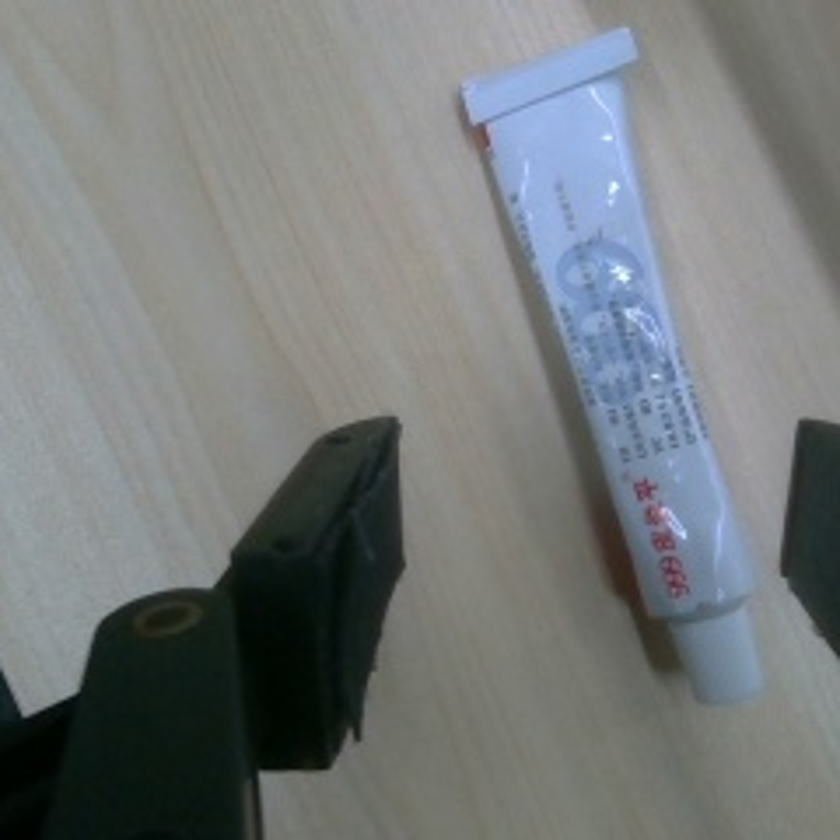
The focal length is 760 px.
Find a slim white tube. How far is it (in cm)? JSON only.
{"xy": [617, 372], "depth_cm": 14.0}
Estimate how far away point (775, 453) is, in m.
0.158
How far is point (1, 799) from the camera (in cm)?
6.0
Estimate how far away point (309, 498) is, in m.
0.080
